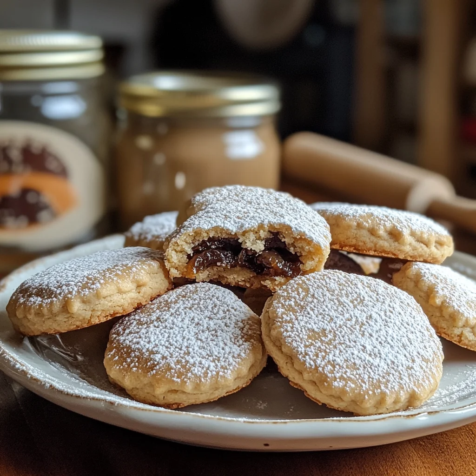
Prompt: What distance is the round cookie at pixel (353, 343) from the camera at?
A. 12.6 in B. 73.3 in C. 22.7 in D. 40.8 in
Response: A. 12.6 in

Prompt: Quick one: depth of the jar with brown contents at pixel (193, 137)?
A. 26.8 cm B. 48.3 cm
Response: B. 48.3 cm

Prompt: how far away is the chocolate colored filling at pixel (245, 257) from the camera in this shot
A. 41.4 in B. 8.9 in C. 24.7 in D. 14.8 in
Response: D. 14.8 in

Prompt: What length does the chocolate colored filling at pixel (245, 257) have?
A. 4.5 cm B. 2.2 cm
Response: A. 4.5 cm

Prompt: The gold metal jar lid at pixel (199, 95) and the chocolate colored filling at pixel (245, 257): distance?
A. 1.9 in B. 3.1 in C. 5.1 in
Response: C. 5.1 in

